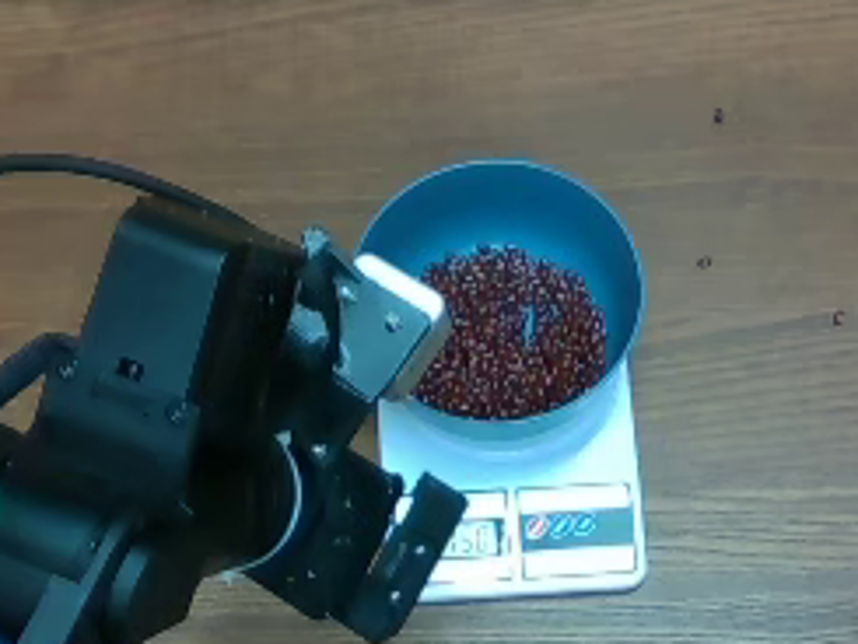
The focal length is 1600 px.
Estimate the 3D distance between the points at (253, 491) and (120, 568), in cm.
11.3
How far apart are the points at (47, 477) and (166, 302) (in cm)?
7.0
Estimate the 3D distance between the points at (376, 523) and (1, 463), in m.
0.18
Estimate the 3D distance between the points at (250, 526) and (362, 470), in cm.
6.1
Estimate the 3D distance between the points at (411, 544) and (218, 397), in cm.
13.2
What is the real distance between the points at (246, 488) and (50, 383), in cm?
8.2
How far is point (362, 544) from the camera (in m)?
0.59
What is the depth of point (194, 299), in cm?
47.2
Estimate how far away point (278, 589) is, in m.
0.61
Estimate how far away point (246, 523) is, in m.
0.54
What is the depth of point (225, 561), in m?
0.55
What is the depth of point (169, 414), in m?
0.48
